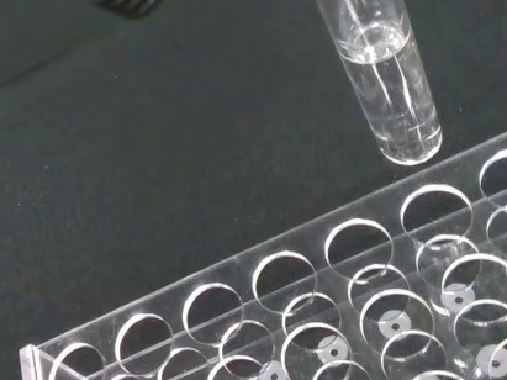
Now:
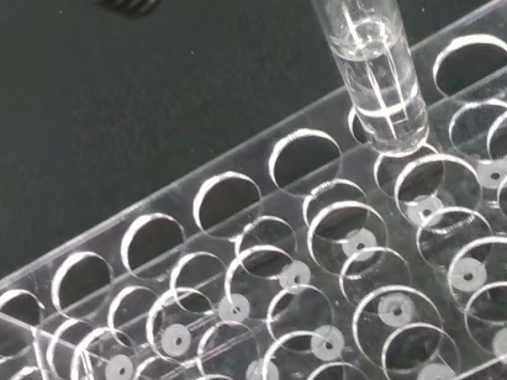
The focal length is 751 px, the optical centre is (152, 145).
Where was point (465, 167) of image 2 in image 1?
[502, 265]
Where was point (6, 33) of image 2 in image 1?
[63, 92]
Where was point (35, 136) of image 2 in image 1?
[86, 192]
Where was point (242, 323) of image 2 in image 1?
out of view
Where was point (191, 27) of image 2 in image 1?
[241, 104]
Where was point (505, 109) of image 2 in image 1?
out of view
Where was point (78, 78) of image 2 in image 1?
[130, 141]
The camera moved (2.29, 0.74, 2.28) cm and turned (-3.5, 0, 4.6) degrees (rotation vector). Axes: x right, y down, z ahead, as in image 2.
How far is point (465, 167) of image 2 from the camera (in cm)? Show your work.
Same point in image 1: (502, 265)
Lens distortion: too large to triangulate
Depth ≈ 25.4 cm
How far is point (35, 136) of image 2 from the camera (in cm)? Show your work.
Same point in image 1: (86, 192)
Lens distortion: small
Corrected for the turn = (86, 192) rotated by (3.5, 0, -4.6) degrees = (88, 151)
Disparity in x = 88 - 35 = 53 px
Pixels from centre = 88 - 152 = -64 px
Depth = (focal length × move right - pixels from centre × move ahead) / disparity = (751 × 2.29 - (-64) × 2.28) / 53 = (1719.79 - (-145.92)) / 53 = 1865.71 / 53 = 35.2 cm
